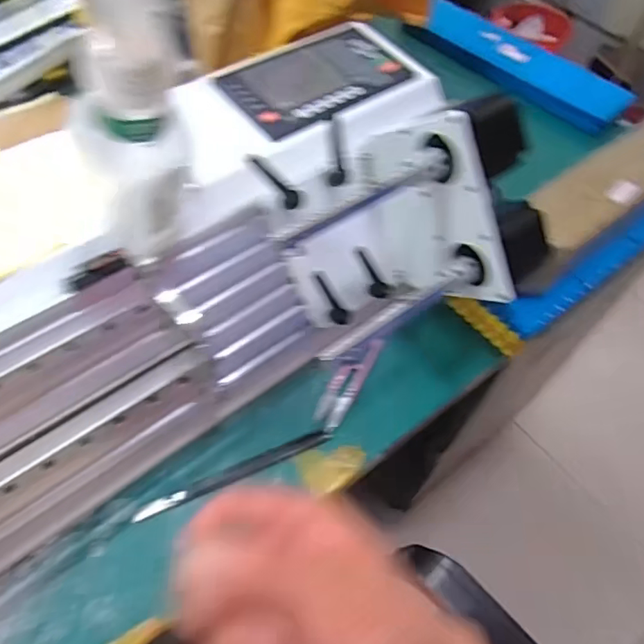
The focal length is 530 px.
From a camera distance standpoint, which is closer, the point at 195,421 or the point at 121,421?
the point at 121,421

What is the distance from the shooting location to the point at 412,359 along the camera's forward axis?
47.6cm

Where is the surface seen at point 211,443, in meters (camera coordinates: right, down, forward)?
(-0.090, 0.099, 0.433)

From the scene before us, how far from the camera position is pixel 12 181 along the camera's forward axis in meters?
0.531

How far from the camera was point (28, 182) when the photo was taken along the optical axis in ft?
1.799

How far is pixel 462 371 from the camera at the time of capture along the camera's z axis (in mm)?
482

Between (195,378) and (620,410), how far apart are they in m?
1.611

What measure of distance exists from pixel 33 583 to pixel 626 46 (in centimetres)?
245.2

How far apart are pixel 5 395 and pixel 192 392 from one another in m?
0.120

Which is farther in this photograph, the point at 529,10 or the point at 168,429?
the point at 529,10

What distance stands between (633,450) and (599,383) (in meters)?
0.223

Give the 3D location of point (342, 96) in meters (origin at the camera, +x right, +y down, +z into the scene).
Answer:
(0.018, -0.200, 0.470)

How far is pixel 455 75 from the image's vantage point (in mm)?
814

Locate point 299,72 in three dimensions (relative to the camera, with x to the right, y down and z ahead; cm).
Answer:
(-2.1, -22.8, 48.3)

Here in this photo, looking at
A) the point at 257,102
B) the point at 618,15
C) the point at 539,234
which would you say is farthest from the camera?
the point at 618,15

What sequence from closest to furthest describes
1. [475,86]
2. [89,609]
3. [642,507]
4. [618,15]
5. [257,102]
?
[89,609] → [257,102] → [475,86] → [642,507] → [618,15]

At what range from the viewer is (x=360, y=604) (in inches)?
8.79

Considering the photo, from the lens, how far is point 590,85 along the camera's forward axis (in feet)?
2.431

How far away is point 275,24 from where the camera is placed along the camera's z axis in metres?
0.629

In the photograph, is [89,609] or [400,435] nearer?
[89,609]

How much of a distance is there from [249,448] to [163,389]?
0.320 ft

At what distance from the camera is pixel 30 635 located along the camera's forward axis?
1.159 feet

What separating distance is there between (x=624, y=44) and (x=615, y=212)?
6.653 ft
